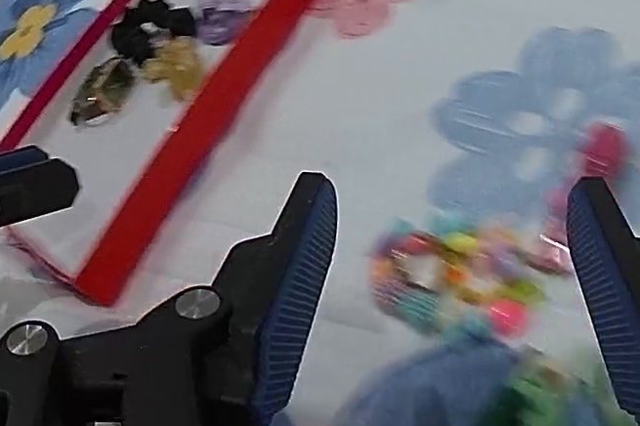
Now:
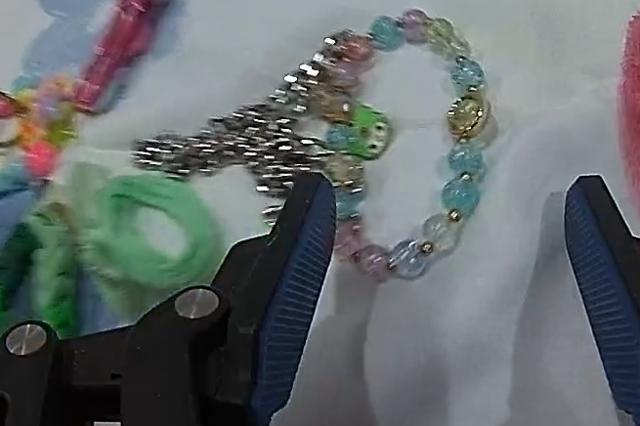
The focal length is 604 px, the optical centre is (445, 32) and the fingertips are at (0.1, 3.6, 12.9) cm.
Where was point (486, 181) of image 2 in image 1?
out of view
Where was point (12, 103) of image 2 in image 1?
[437, 245]
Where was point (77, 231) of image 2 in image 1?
[573, 397]
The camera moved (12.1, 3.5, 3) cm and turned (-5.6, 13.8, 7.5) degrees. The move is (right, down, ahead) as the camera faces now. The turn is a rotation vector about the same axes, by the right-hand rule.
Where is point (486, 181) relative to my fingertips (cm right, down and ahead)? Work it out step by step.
In image 1: out of view, so can't triangulate
Depth by eye ~ 13.2 cm
Right of the camera = (x - centre x) * depth / focal length = (486 - 445) * 13.2 / 604 = 0.9 cm
Down from the camera = (y - centre y) * depth / focal length = (181 - 32) * 13.2 / 604 = 3.3 cm
From the fingertips = (right, down, depth) - fingertips = (0.9, 3.3, 13.2) - (0.1, 3.6, 12.9) = (0.8, -0.3, 0.3) cm
Would closing now pinch that exact spot? yes
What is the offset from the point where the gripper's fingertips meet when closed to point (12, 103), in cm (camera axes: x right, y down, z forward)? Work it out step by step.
In image 1: (437, 245)
Lens distortion: too large to triangulate
Depth by eye ~ 18.9 cm
Right of the camera ~ -16.8 cm
Down from the camera ~ 2.7 cm
From the fingertips = (right, down, depth) - fingertips = (-16.8, 2.7, 18.9) - (0.1, 3.6, 12.9) = (-16.9, -0.9, 6.0) cm
Would closing now pinch that exact spot? no
